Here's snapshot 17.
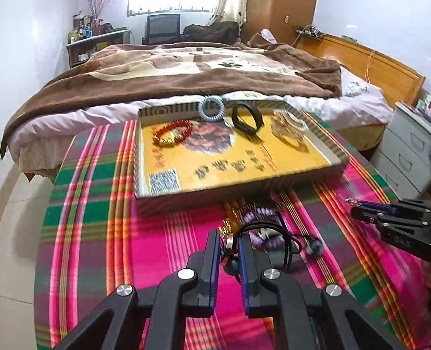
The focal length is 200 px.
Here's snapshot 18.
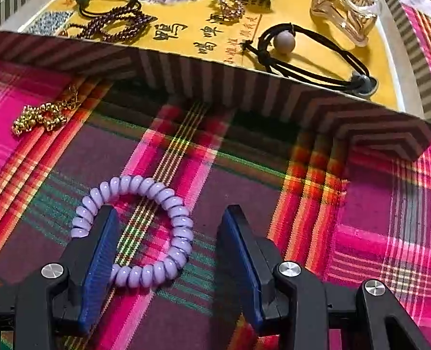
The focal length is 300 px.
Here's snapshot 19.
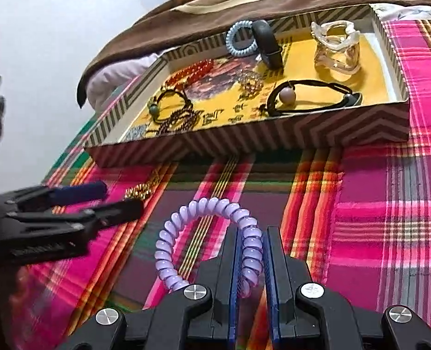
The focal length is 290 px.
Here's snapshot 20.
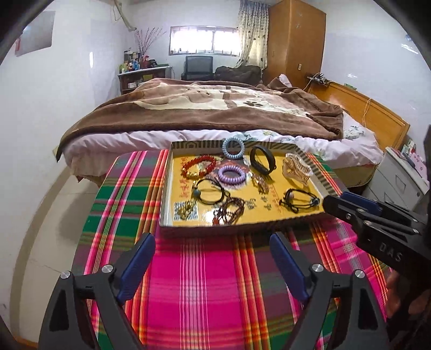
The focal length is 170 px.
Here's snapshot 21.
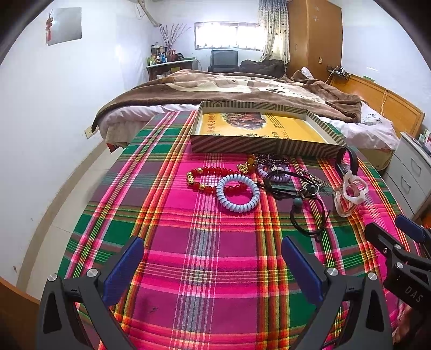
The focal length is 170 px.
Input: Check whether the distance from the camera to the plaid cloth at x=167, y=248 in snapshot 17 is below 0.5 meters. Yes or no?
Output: Yes.
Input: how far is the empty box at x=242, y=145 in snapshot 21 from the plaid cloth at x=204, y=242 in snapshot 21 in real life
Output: 0.177 meters.
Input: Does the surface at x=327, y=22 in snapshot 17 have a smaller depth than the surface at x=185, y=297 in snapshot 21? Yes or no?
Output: No.
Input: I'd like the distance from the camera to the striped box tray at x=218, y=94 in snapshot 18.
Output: 0.151 meters.
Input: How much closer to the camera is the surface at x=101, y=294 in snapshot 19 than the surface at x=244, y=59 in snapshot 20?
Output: 1.785 meters.
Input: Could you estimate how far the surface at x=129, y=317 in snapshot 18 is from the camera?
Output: 0.108 meters.
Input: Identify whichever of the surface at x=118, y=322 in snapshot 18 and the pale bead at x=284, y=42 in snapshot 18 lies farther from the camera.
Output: The pale bead at x=284, y=42 in snapshot 18.
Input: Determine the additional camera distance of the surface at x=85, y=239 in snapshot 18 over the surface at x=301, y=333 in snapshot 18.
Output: 0.032 meters.
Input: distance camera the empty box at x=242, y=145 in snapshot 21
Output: 0.272 meters.
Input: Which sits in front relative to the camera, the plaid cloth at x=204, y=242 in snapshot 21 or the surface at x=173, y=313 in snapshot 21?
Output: The surface at x=173, y=313 in snapshot 21.
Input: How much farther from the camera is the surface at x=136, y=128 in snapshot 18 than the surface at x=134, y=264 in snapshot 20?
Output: 0.074 meters.
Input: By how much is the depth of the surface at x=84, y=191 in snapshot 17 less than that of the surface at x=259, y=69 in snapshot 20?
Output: 1.720 meters.
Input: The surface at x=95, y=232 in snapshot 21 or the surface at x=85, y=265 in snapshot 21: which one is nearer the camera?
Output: The surface at x=85, y=265 in snapshot 21.
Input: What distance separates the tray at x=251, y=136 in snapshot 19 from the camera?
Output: 0.206 meters.
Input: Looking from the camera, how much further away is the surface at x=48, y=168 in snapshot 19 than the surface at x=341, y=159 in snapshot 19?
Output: 1.128 meters.
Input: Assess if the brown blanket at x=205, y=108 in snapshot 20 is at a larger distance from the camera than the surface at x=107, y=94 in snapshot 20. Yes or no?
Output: No.
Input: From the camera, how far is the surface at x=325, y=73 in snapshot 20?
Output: 1.351 meters.
